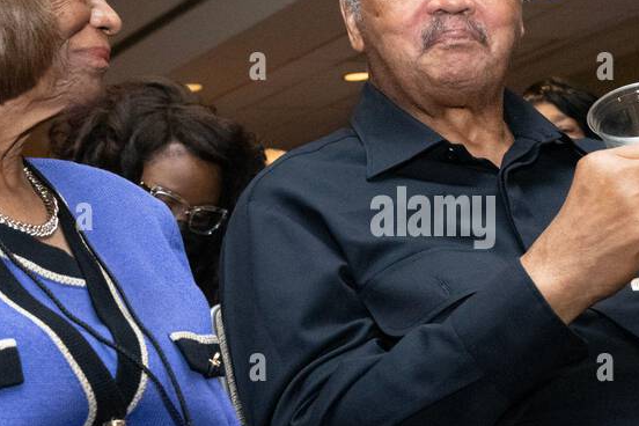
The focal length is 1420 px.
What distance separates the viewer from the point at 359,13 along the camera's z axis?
199 cm

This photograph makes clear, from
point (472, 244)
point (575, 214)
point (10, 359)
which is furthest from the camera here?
point (472, 244)

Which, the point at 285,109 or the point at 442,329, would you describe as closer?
the point at 442,329

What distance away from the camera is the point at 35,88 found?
4.58 ft

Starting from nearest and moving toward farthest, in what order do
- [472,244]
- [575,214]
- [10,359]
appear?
1. [10,359]
2. [575,214]
3. [472,244]

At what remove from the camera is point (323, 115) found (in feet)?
39.5

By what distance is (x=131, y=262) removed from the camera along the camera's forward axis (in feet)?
4.86

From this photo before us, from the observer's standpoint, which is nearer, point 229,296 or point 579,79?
point 229,296

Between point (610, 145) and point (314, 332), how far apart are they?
38 centimetres

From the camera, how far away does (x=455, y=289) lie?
1.59 metres

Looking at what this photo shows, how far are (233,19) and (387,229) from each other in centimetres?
756

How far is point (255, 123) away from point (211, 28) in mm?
2732

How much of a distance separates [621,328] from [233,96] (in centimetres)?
973

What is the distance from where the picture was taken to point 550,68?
34.2 feet

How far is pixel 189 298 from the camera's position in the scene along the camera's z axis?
1.50 meters

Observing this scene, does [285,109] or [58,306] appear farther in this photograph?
[285,109]

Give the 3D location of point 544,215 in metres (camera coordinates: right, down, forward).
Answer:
(0.28, 0.00, 1.76)

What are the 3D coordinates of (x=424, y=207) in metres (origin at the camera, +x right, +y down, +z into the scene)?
(0.13, -0.01, 1.72)

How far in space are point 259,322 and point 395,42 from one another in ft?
1.57

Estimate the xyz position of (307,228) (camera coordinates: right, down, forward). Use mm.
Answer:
(-14, 18, 1665)

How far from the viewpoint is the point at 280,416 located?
156cm

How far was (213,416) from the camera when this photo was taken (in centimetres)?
142

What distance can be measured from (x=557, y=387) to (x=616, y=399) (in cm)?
7
